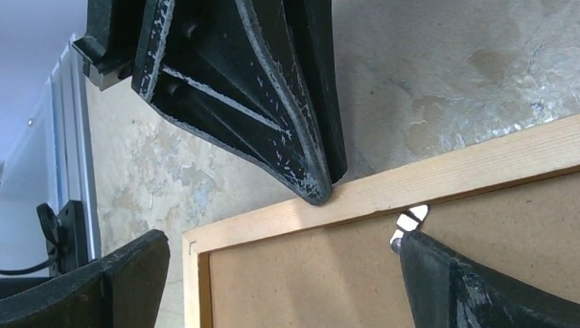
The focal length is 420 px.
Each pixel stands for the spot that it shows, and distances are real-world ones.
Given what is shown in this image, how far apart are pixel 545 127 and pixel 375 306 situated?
88mm

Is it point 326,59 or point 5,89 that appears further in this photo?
point 5,89

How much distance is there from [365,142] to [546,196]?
7.7 cm

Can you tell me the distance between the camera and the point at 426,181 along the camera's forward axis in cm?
14.4

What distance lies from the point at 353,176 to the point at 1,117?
1.746 ft

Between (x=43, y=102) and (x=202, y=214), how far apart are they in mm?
372

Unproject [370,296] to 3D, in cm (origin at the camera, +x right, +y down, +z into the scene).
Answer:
(3.2, 5.3, 16.4)

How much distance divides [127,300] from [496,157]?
0.115m

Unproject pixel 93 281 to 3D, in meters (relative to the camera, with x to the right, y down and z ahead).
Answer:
(-0.045, 0.027, 0.093)

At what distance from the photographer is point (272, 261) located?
0.660 ft

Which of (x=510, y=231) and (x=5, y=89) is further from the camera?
(x=5, y=89)

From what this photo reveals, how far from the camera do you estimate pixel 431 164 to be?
14.3 centimetres

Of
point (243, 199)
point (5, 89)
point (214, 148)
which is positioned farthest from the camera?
point (5, 89)

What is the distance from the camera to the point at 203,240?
22.7 centimetres

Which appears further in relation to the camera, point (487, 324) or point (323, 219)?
point (323, 219)

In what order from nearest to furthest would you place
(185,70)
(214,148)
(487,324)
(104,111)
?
(487,324) < (185,70) < (214,148) < (104,111)

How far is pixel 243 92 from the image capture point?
15.2cm

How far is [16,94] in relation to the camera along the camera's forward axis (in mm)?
510

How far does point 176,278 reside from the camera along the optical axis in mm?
271

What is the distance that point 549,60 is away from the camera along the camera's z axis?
141mm

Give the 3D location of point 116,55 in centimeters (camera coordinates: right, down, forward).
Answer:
(-6.0, -3.7, 14.6)

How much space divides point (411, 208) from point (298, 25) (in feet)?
0.251

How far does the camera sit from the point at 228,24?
139mm
